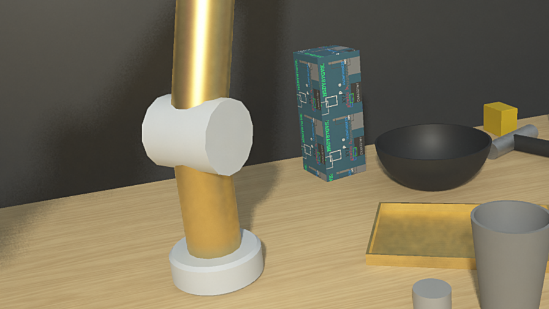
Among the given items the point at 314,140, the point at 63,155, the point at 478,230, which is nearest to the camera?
the point at 478,230

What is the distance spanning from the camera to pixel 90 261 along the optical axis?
2.499ft

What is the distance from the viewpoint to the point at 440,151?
0.929 m

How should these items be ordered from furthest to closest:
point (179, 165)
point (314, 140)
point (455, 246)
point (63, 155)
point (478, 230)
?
point (63, 155)
point (314, 140)
point (455, 246)
point (179, 165)
point (478, 230)

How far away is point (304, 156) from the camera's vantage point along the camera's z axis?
3.190 ft

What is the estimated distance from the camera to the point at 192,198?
25.32 inches

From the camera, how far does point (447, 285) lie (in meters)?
0.588

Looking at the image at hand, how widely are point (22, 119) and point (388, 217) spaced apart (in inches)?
28.21

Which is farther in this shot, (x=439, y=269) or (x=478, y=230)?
(x=439, y=269)

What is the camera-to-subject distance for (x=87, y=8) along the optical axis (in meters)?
1.114

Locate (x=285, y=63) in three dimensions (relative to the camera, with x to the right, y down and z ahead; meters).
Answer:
(0.022, -0.177, 1.223)

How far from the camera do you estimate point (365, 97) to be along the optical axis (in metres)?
1.281

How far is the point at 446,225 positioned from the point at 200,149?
326 mm

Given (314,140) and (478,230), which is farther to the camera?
(314,140)

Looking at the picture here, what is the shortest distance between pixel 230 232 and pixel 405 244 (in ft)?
0.670

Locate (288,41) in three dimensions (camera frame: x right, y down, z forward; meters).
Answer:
(0.027, -0.218, 1.211)

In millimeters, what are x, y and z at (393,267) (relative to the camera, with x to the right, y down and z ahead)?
(129, 121, 678)

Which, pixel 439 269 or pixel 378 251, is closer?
pixel 439 269

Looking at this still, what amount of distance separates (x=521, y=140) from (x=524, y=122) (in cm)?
16.0

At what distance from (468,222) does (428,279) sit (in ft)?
0.586

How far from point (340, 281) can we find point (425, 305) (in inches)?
4.34

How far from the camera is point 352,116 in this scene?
91.5 cm

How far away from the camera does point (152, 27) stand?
1.148 m
